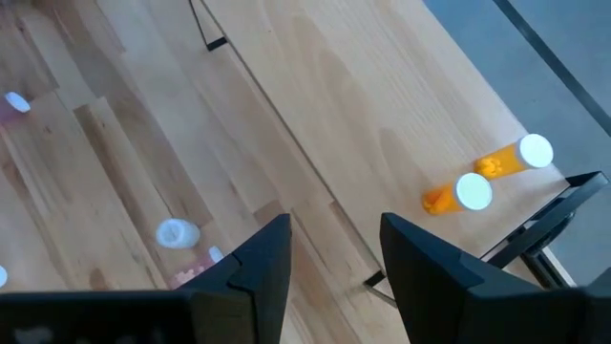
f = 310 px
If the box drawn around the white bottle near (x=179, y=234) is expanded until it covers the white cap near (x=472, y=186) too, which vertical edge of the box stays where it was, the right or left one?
Left.

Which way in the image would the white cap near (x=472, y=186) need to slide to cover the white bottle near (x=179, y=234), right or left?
Left.

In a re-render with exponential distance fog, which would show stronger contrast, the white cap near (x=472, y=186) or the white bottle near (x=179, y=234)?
The white cap.

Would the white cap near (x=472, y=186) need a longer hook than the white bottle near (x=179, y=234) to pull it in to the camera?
No.

